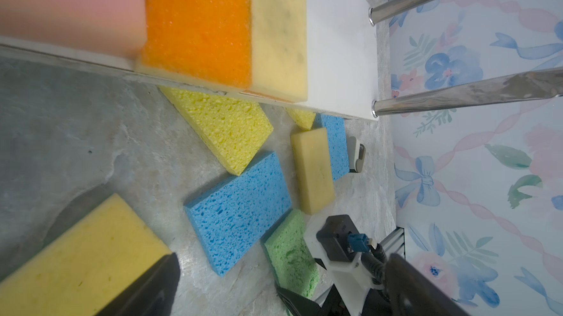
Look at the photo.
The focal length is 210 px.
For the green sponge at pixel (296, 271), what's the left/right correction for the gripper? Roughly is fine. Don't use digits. Right: two centimetres
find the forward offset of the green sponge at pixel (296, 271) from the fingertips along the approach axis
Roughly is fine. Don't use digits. Twelve centimetres
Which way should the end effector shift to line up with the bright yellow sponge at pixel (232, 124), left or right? Left
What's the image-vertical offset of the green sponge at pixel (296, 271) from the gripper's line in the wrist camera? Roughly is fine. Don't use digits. Down: nineteen centimetres
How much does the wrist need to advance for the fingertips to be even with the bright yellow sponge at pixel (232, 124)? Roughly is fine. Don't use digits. Fifteen centimetres
